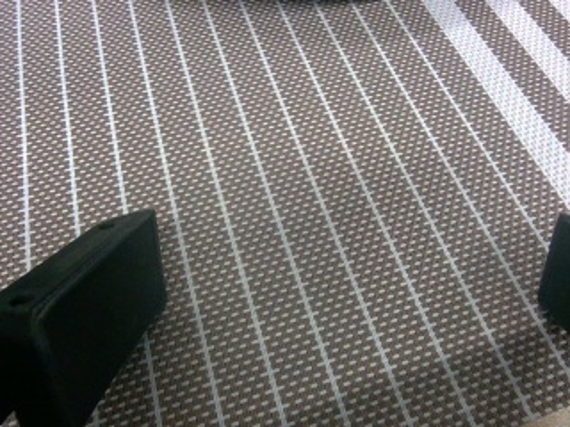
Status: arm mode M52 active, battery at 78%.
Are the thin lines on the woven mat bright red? No, the thin lines on the woven mat are white or light grey.
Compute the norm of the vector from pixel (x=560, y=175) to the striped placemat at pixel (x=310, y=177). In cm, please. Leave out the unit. 7.2
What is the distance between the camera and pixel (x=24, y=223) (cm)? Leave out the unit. 11.0
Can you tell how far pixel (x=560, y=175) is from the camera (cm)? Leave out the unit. 10.5
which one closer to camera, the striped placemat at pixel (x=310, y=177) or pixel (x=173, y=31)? striped placemat at pixel (x=310, y=177)
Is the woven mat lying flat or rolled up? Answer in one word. Flat
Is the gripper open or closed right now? It is open.
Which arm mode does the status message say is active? The status message says arm mode M52 is active.
